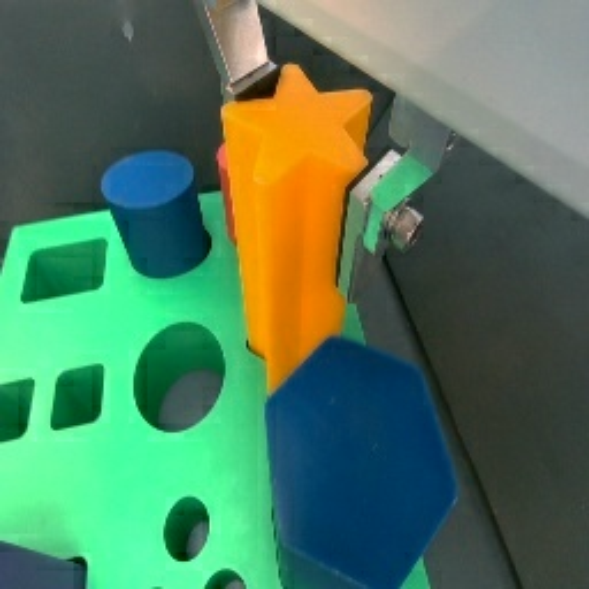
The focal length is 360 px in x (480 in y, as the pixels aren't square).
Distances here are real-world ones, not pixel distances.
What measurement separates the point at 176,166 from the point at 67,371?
0.367 ft

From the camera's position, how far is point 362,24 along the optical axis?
8.0 cm

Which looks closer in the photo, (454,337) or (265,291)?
(265,291)

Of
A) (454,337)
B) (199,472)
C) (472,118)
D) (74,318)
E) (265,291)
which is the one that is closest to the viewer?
(472,118)

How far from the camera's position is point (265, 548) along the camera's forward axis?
17.2cm

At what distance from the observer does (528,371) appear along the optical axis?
0.731 feet

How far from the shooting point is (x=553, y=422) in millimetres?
209

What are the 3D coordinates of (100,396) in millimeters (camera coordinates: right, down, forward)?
(-121, 50, 229)

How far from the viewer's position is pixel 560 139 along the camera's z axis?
64 mm

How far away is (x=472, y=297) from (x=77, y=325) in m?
0.27

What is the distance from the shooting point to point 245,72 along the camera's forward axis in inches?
4.85

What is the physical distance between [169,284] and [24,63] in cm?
16.3

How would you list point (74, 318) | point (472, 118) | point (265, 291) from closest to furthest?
1. point (472, 118)
2. point (265, 291)
3. point (74, 318)

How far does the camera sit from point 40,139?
0.28m

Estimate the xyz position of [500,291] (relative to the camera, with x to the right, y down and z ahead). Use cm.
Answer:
(14.4, -0.2, 24.2)

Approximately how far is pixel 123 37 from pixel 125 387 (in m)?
0.19

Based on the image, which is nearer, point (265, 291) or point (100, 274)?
point (265, 291)

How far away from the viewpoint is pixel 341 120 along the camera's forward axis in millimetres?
116

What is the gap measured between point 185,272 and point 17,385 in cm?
10.9

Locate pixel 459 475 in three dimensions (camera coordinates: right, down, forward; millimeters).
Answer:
(114, 90, 237)

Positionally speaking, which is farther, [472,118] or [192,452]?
[192,452]

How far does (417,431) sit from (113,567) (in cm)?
15.5

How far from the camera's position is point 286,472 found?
0.09 metres
